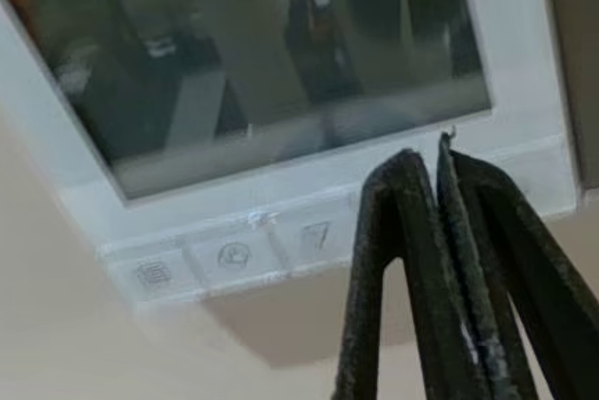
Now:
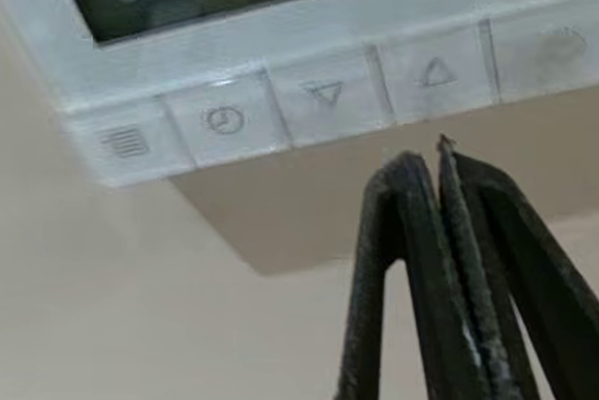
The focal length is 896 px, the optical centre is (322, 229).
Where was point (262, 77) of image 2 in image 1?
[264, 219]
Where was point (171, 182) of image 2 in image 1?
[193, 295]
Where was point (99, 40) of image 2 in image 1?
[127, 200]
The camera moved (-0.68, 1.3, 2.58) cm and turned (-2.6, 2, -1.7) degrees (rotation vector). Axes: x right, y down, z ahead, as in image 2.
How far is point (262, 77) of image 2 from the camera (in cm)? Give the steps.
Same point in image 1: (264, 219)
Lens distortion: small
With the camera's turn undone = (264, 219) rotated by (2.6, -2, 1.7) degrees = (233, 176)
Shift in y = 176 - 77 = 99 px
Pixels from centre = 176 - 229 = -53 px
Depth = (focal length × move down - pixels from centre × move ahead) / shift = (896 × 1.3 - (-53) × 2.58) / 99 = (1164.8 - (-136.74)) / 99 = 1301.54 / 99 = 13.1 cm
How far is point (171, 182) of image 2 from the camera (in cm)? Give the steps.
Same point in image 1: (193, 295)
Lens distortion: small
With the camera's turn undone = (193, 295) rotated by (2.6, -2, 1.7) degrees = (160, 250)
Shift in y = 250 - 182 = 68 px
Pixels from centre = 250 - 229 = 21 px
Depth = (focal length × move down - pixels from centre × move ahead) / shift = (896 × 1.3 - 21 × 2.58) / 68 = (1164.8 - 54.18) / 68 = 1110.62 / 68 = 16.3 cm
